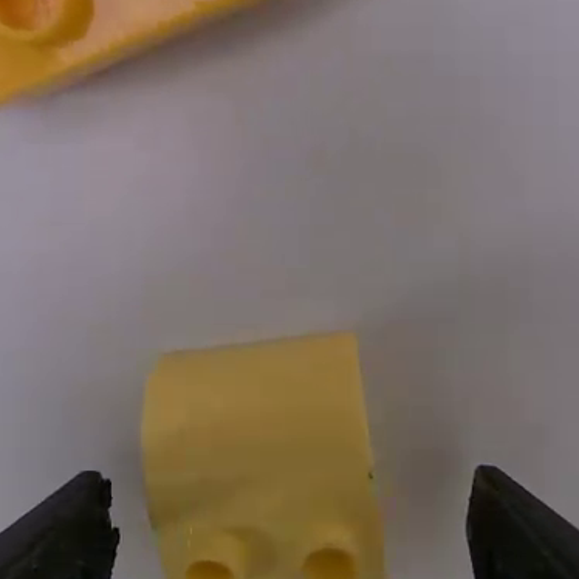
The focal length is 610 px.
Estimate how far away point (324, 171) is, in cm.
8.5
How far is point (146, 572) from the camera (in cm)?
10.8
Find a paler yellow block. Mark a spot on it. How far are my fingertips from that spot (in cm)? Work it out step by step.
Where the fingertips would meet: pixel (291, 503), depth ≈ 9.5 cm
Paler yellow block: pixel (265, 517), depth ≈ 7.6 cm
Ahead = object depth − fingertip depth = 7.6 − 9.5 = -1.9 cm
Right of the fingertips ≈ -0.3 cm
Down from the fingertips ≈ -0.5 cm
Straight-line distance = √(ahead² + right² + down²) = √((-1.9)² + (-0.3)² + (-0.5)²) = 2.0 cm
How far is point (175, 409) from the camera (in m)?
0.08
